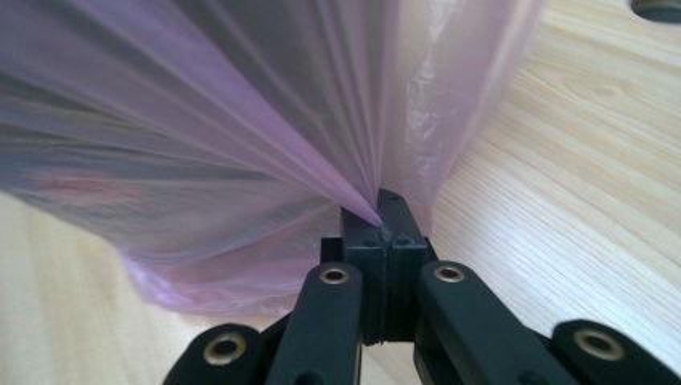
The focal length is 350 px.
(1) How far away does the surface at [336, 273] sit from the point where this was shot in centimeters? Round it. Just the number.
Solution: 7
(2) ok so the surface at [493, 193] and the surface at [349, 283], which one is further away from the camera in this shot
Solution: surface at [493, 193]
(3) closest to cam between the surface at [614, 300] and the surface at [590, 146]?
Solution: surface at [614, 300]
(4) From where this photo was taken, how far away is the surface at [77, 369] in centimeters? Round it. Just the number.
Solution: 18
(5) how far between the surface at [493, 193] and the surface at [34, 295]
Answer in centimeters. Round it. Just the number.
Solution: 28
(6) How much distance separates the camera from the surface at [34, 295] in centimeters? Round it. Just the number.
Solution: 21
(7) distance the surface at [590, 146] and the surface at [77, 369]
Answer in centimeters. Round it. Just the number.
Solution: 30
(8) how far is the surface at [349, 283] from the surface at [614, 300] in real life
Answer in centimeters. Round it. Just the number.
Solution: 14
